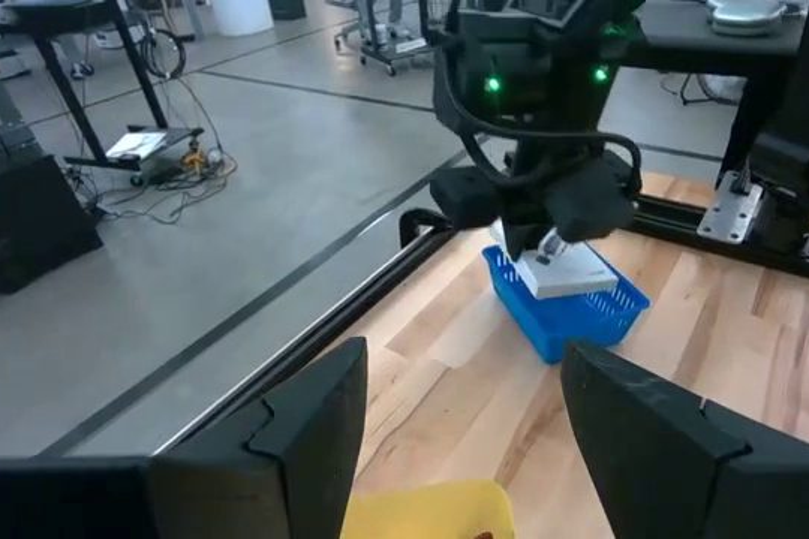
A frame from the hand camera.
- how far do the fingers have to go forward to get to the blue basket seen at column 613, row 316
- The along-axis distance from the fingertips to the blue basket seen at column 613, row 316 works out to 31.8 cm.
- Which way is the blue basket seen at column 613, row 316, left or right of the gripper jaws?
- To line up with the blue basket seen at column 613, row 316, the gripper must shift right.
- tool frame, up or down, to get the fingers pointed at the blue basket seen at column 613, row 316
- In the gripper's frame, the vertical direction toward the blue basket seen at column 613, row 316 is down.
